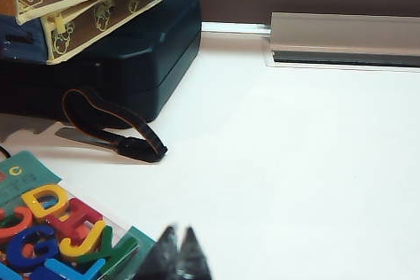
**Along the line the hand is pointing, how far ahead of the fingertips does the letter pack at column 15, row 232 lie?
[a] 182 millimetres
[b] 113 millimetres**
b

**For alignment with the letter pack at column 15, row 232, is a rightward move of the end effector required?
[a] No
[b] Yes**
a

